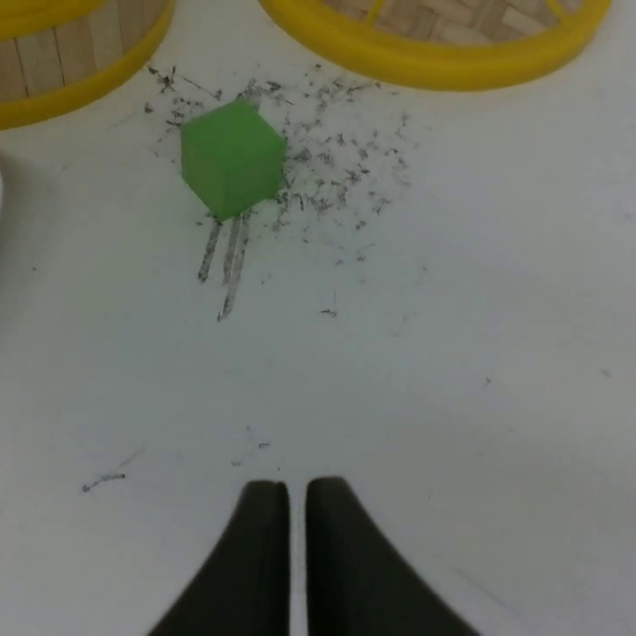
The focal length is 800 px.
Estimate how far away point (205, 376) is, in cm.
32.7
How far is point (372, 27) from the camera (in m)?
0.419
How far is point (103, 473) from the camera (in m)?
0.302
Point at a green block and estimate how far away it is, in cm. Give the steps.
Location: (234, 147)
Opposite edges: (186, 181), (279, 134)
Size in pixels = √((279 - 186)² + (181 - 134)²) = 104 px
True size ≈ 4.9 cm
Depth = focal length · true size / size in pixels = 800 · 4.9 / 104 = 37.7 cm
